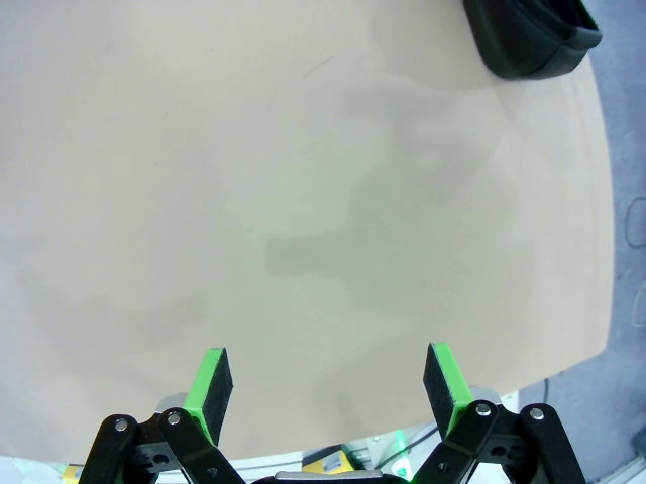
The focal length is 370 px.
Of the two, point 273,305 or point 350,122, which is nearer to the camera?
point 350,122

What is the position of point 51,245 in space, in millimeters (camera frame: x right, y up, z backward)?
(-252, 4, -275)

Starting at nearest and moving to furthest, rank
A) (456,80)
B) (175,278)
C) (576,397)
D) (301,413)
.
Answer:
(456,80)
(175,278)
(301,413)
(576,397)

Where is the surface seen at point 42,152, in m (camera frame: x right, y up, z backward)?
(-0.252, 0.087, -0.253)

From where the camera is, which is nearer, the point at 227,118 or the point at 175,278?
the point at 227,118

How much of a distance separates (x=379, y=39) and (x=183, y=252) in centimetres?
22.6

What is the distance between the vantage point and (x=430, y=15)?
23.7 cm

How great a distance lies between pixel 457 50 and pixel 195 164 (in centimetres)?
22.3

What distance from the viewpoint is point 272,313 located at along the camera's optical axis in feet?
0.969

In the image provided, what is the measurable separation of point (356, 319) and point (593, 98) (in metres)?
0.301

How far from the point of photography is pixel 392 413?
326mm

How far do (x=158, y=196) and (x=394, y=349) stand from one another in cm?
23.4

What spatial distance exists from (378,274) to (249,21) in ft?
0.731

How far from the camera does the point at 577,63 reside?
0.589 feet

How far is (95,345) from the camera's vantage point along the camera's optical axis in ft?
0.987

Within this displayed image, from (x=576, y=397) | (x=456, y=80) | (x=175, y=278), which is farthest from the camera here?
(x=576, y=397)

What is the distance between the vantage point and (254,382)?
31.3 centimetres

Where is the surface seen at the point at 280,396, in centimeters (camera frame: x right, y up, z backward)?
(-4.0, -13.5, -31.7)

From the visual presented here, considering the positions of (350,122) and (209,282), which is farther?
(209,282)

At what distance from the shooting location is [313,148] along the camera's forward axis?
0.864 feet

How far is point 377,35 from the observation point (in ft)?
0.793

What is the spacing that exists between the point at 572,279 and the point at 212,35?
0.383 metres

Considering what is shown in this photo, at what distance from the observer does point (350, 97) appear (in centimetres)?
25.4
